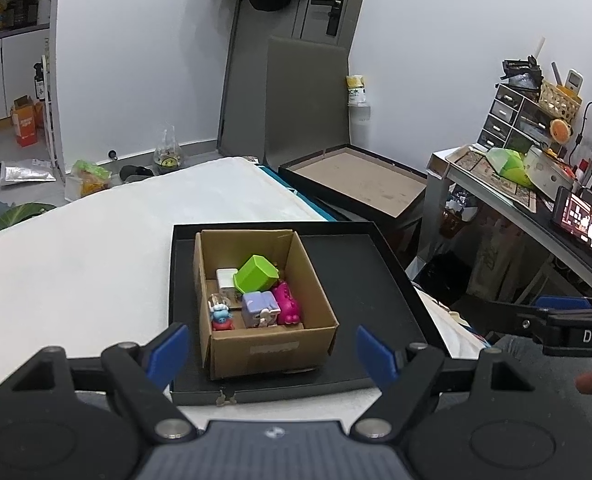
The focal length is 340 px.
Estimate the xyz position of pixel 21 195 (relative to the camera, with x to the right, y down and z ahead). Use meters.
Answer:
(-1.331, -0.230, 1.263)

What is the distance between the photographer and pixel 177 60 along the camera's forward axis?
4.829 ft

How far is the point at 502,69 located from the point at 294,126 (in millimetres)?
689

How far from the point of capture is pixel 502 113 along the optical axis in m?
0.72

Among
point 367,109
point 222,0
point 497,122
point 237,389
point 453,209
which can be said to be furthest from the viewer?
point 222,0

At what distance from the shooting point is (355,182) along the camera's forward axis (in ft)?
3.27

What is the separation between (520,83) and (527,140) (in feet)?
0.52

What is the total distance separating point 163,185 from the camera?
0.75m

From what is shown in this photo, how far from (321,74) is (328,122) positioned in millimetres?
176

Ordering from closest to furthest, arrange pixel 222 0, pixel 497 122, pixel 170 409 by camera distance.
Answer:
pixel 170 409 → pixel 497 122 → pixel 222 0

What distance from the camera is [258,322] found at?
471mm

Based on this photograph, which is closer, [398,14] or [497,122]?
[497,122]

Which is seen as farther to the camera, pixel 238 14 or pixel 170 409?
pixel 238 14

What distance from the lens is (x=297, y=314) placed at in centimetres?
48.6

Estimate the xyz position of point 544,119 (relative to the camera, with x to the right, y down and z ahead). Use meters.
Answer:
(0.626, -0.303, 0.650)

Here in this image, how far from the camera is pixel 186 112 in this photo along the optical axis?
1695 mm

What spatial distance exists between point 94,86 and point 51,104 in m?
0.26

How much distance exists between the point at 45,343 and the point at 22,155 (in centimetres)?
187.6

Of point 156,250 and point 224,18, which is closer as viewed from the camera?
point 156,250

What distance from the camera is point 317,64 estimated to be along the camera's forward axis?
3.405ft

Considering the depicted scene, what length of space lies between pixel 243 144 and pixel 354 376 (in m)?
1.55

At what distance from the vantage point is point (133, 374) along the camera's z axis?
7.5cm

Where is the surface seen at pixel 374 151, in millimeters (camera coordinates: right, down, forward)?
(298, -332, 1239)
